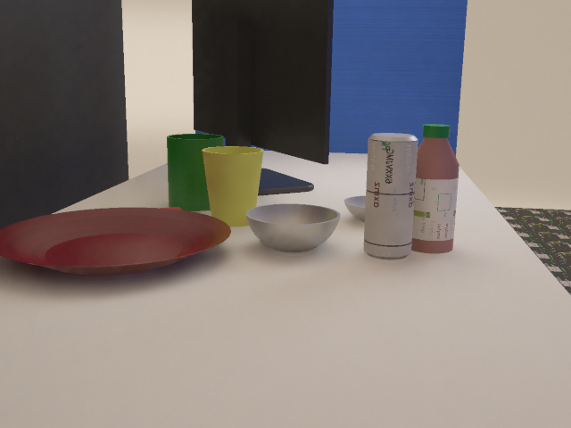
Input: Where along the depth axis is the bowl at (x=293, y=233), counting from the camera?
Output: 68.4 cm
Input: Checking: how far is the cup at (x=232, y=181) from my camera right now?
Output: 80.8 cm
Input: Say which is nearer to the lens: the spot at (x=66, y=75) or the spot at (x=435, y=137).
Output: the spot at (x=435, y=137)
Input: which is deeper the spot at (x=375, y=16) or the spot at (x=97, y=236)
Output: the spot at (x=375, y=16)
